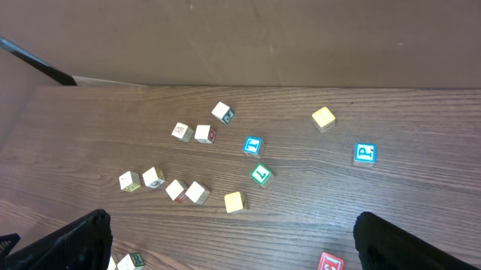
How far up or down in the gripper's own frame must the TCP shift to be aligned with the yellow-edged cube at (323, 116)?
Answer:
Down by 0.079 m.
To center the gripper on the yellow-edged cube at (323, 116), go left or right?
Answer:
Right.
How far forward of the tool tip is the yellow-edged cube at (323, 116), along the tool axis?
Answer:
0.334 m.
